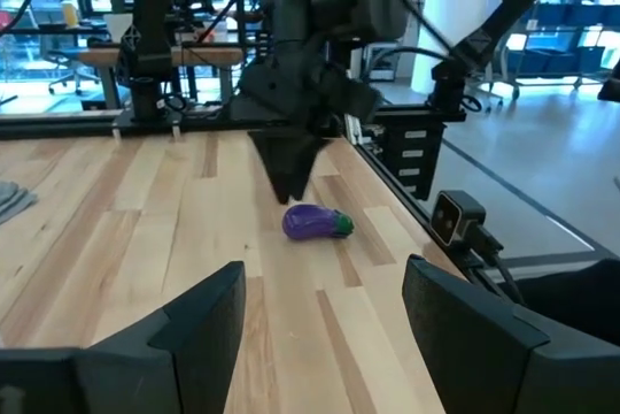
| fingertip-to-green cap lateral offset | Right by 47 millimetres |
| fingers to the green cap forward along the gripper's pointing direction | 273 millimetres |
